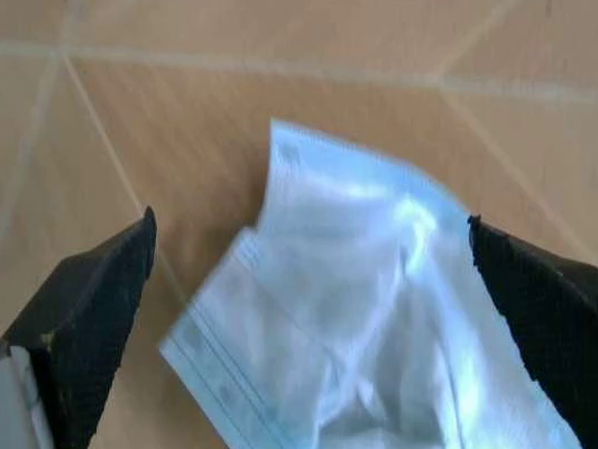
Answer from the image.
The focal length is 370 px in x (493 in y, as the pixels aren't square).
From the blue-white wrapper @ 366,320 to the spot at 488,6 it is six inches.
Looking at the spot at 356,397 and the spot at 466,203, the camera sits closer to the spot at 356,397.
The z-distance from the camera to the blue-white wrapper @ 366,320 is six inches.
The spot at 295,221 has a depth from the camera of seven inches.
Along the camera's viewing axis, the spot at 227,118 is eight inches out.
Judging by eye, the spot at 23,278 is seven inches from the camera.
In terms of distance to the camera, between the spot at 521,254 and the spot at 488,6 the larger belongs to the spot at 488,6.
